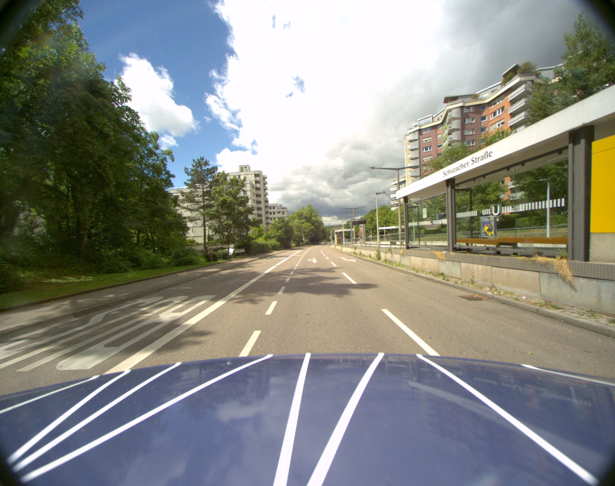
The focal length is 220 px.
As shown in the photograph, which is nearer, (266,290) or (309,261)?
(266,290)

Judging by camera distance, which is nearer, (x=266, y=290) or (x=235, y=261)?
(x=266, y=290)

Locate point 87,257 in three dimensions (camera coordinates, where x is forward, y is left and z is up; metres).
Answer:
(12.98, 13.31, -0.71)

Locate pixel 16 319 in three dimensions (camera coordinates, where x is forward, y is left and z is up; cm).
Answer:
(507, 687, -174)

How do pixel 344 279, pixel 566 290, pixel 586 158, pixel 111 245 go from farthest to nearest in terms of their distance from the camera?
pixel 111 245
pixel 344 279
pixel 566 290
pixel 586 158

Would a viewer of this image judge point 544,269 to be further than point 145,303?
No

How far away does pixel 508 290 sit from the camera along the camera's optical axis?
5.33 metres

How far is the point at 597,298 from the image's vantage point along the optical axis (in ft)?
12.1

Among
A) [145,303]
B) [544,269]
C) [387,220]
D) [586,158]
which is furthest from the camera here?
[387,220]

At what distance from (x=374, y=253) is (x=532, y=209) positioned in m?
11.9

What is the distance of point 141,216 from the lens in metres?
16.8

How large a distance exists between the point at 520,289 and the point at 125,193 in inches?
707

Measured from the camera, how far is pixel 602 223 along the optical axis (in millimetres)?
3588

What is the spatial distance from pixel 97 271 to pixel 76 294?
7296mm

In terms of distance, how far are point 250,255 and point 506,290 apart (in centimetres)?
2500

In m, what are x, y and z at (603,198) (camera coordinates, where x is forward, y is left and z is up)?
(3.54, -4.84, 0.76)

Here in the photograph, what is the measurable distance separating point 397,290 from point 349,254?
18.3 metres

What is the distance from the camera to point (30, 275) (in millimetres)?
9963

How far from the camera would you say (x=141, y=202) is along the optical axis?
64.6ft

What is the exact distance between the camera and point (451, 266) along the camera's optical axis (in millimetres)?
7471

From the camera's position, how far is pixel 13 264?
1017 centimetres

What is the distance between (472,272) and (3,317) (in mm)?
12354

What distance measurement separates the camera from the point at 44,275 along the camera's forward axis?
10207 mm
